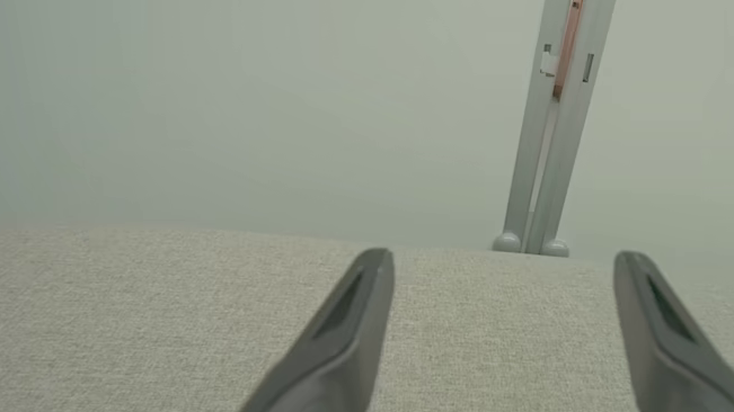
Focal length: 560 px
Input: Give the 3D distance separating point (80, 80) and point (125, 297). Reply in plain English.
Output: The straight-line distance between point (80, 80) and point (125, 297) is 45.0 centimeters.
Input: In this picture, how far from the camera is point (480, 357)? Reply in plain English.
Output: The estimated depth of point (480, 357) from the camera is 31.2 centimeters.
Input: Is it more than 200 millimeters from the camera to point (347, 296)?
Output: no
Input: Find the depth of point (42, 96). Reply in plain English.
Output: The distance from the camera to point (42, 96) is 73.5 centimeters.
